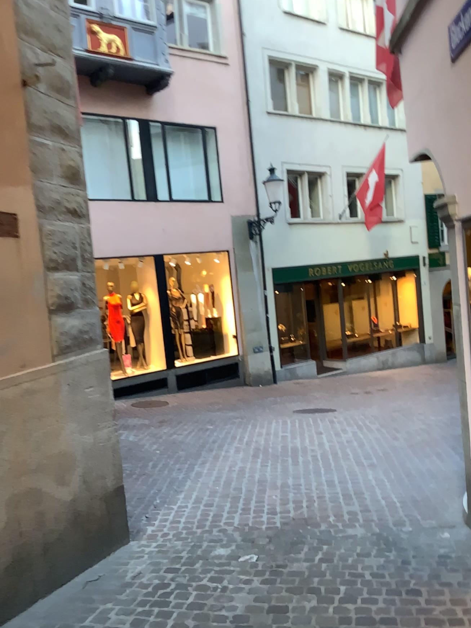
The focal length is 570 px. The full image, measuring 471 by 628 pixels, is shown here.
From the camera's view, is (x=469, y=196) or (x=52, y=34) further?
(x=52, y=34)

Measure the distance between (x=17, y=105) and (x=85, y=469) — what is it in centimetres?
224

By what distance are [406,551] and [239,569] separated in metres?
1.04

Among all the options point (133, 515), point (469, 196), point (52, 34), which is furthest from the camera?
point (133, 515)

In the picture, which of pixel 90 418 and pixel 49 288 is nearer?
pixel 49 288

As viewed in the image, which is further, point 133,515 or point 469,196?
point 133,515

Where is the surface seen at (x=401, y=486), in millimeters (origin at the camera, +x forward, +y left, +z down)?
(4821, -1392, 1444)

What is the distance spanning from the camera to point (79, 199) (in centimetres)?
383

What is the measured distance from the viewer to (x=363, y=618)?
2.73m

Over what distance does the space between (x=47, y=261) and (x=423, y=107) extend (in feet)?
9.23

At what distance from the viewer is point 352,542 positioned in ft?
12.2

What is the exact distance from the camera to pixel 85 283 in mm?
3861

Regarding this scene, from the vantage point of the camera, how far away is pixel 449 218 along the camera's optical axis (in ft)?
12.0

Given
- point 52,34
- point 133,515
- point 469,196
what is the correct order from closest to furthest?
point 469,196 < point 52,34 < point 133,515

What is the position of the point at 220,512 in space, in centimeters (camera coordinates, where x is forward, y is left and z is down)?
(443, 12, 154)

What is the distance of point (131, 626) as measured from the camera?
2.84m

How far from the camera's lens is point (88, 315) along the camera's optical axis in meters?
3.83

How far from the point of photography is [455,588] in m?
2.96

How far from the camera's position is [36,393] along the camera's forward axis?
328 cm

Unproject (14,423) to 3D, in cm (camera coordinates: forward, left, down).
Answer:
(309, 119, 59)

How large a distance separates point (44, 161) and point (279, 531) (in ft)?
9.47

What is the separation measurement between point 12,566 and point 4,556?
0.10 m

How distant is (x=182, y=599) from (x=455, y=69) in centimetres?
334
